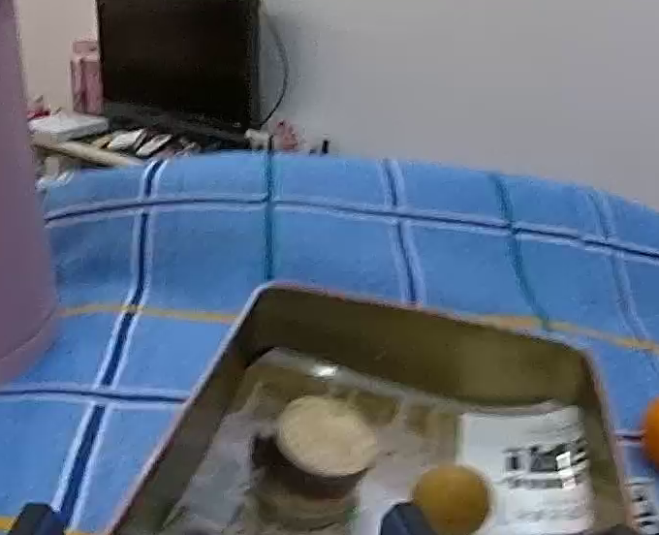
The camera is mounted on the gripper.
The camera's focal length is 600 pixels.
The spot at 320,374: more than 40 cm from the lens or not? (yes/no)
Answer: No.
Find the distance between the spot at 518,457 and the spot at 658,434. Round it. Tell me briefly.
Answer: Just about 7 cm.
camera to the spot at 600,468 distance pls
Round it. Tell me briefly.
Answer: Estimated at 19 cm.
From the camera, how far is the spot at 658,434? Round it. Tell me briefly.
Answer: Depth: 24 cm.
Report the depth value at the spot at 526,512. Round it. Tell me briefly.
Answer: Looks like 21 cm.
